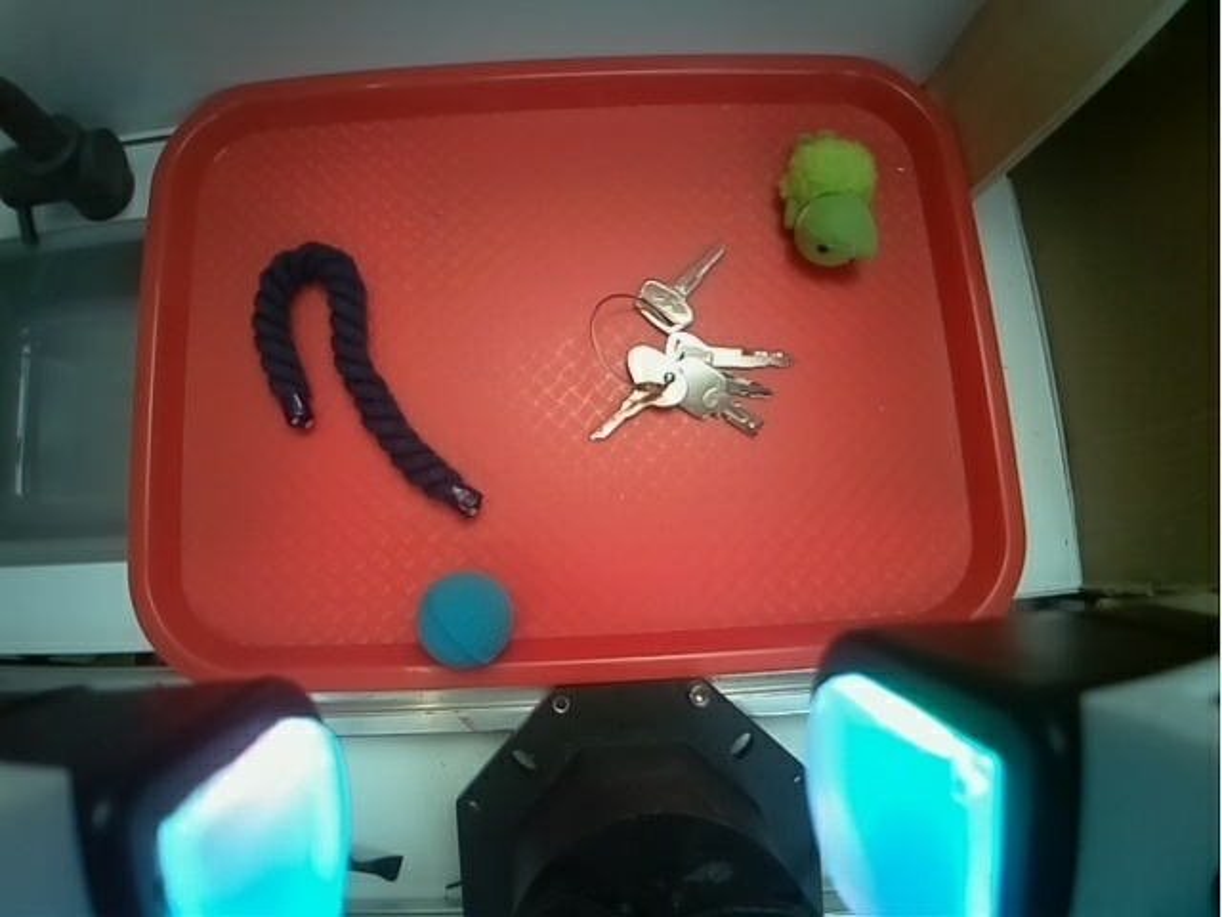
Side to side, the width of the tray is about 0.437 m.
Measured from the camera, the tray is 0.289 m away.
